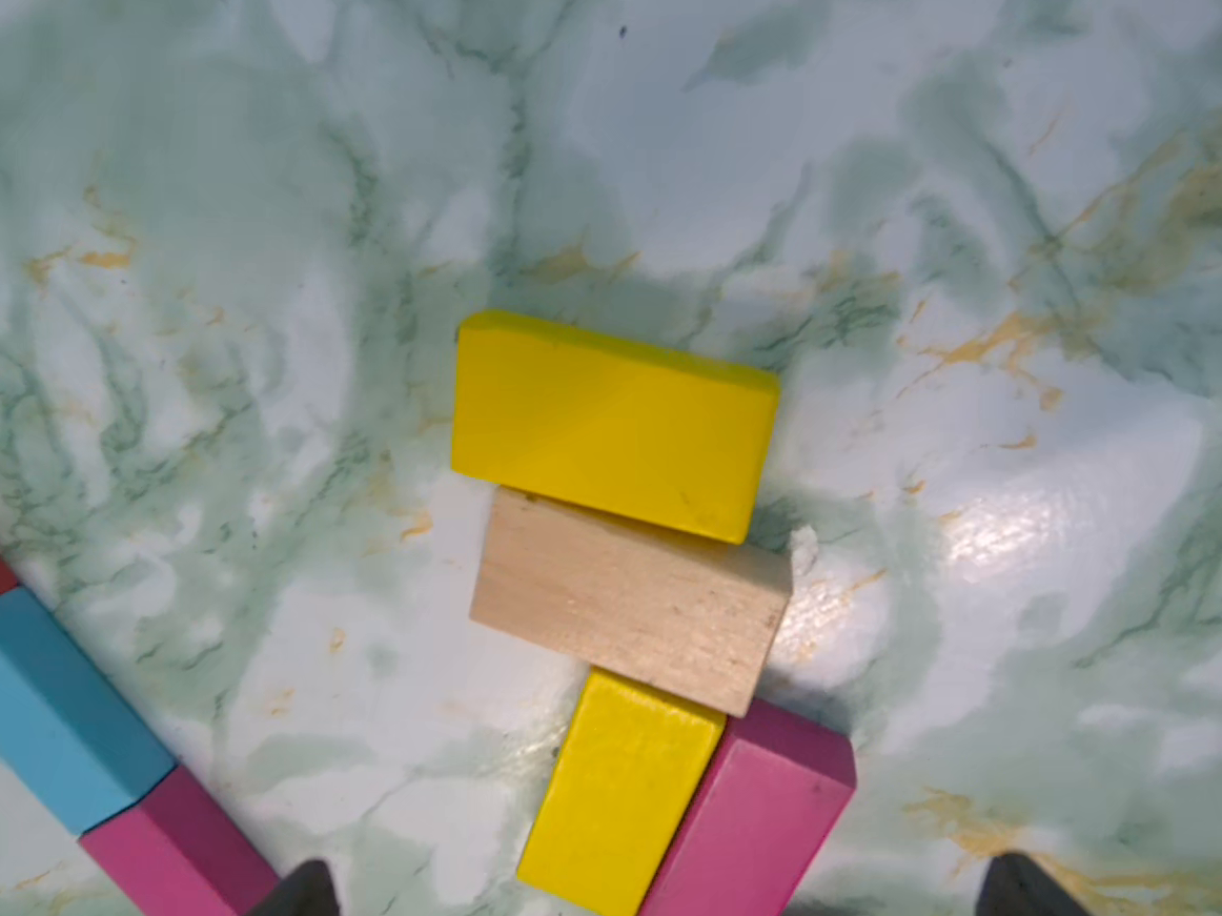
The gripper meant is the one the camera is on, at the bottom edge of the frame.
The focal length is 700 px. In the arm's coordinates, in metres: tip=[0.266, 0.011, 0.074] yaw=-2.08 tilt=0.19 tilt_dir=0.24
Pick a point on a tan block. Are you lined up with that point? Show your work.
Tan block: at (653, 601)
Where the gripper would land: (677, 681)
Gap right in the image ~ -0.006 m
Gap up in the image ~ 0.017 m
Image right, in the arm's axes = (cos(yaw), sin(yaw)) = (cos(-2.08), sin(-2.08)) = (-0.487, -0.873)
Image up, in the arm's axes = (-sin(yaw), cos(yaw)) = (0.873, -0.487)
Move = gap right * image right + gap up * image up = -0.006 * (-0.487, -0.873) + 0.017 * (0.873, -0.487) = (0.018, -0.003) m
Target = tip + move = (0.266, 0.011) + (0.018, -0.003) = (0.284, 0.008) m
Length of the move = sqrt(0.018**2 + (-0.003)**2) = 0.018 m
Lined up (within 0.02 m)? 0.018 < 0.02, so yes
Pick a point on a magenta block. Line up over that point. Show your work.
Magenta block: at (773, 793)
Where the gripper would land: (677, 681)
Gap right in the image ~ 0.020 m
Gap up in the image ~ -0.023 m
Image right, in the arm's axes = (cos(yaw), sin(yaw)) = (cos(-2.08), sin(-2.08)) = (-0.487, -0.873)
Image up, in the arm's axes = (-sin(yaw), cos(yaw)) = (0.873, -0.487)
Move = gap right * image right + gap up * image up = 0.020 * (-0.487, -0.873) + (-0.023) * (0.873, -0.487) = (-0.030, -0.006) m
Target = tip + move = (0.266, 0.011) + (-0.030, -0.006) = (0.236, 0.005) m
Length of the move = sqrt((-0.030)**2 + (-0.006)**2) = 0.031 m
Lined up before moving (within 0.02 m)? 0.031 >= 0.02, so no
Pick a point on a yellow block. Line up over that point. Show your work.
Yellow block: at (591, 421)
Where the gripper would land: (677, 681)
Gap right in the image ~ -0.017 m
Gap up in the image ~ 0.050 m
Image right, in the arm's axes = (cos(yaw), sin(yaw)) = (cos(-2.08), sin(-2.08)) = (-0.487, -0.873)
Image up, in the arm's axes = (-sin(yaw), cos(yaw)) = (0.873, -0.487)
Move = gap right * image right + gap up * image up = -0.017 * (-0.487, -0.873) + 0.050 * (0.873, -0.487) = (0.052, -0.010) m
Target = tip + move = (0.266, 0.011) + (0.052, -0.010) = (0.318, 0.001) m
Length of the move = sqrt(0.052**2 + (-0.010)**2) = 0.053 m
Lined up before moving (within 0.02 m)? 0.053 >= 0.02, so no
